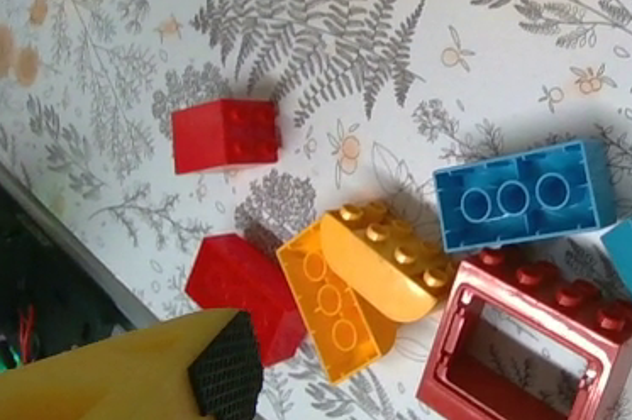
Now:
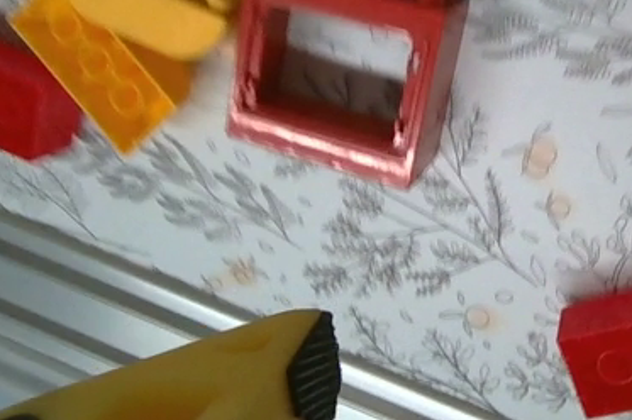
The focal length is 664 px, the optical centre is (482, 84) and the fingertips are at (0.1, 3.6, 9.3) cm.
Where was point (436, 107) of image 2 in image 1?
[603, 416]
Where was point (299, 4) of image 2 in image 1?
[497, 300]
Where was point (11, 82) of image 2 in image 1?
[264, 293]
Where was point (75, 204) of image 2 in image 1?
[282, 402]
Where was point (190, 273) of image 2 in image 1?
out of view
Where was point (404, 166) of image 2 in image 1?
out of view
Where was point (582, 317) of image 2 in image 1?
out of view
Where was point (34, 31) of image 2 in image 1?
[291, 263]
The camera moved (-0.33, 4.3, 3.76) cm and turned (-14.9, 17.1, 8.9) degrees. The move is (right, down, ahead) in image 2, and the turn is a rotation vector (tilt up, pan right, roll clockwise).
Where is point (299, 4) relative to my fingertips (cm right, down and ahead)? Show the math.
Same point in image 1: (497, 300)
Lens distortion: small
Without the rotation = (497, 300) rotated by (14.9, -17.1, -8.9) degrees = (318, 134)
Shift in y = 134 − 4 = 130 px
Pixels from centre = 134 − 84 = 50 px
Depth = (focal length × move down − pixels from centre × move ahead) ÷ shift = (664 × 4.3 − 50 × 3.76) ÷ 130 = (2855.2 − 188) ÷ 130 = 2667.2 ÷ 130 = 20.5 cm
Right of the camera = (x − centre x) × depth ÷ focal length = (299 − 482) × 20.5 ÷ 664 = -5.6 cm
Down from the camera = (y − centre y) × depth ÷ focal length = (4 − 84) × 20.5 ÷ 664 = -2.5 cm
From the fingertips = (right, down, depth) − fingertips = (-5.6, -2.5, 20.5) − (0.1, 3.6, 9.3) = (-5.7, -6.1, 11.2) cm
Between the fingers? no
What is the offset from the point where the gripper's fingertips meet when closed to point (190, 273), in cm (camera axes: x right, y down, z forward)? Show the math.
Same point in image 1: out of view, so can't triangulate
Estimated depth ≈ 26.8 cm
Right of the camera = (x − centre x) × depth ÷ focal length = (190 − 482) × 26.8 ÷ 664 = -11.8 cm
Down from the camera = (y − centre y) × depth ÷ focal length = (273 − 84) × 26.8 ÷ 664 = 7.6 cm
From the fingertips = (right, down, depth) − fingertips = (-11.8, 7.6, 26.8) − (0.1, 3.6, 9.3) = (-11.9, 4.0, 17.5) cm
Between the fingers? no
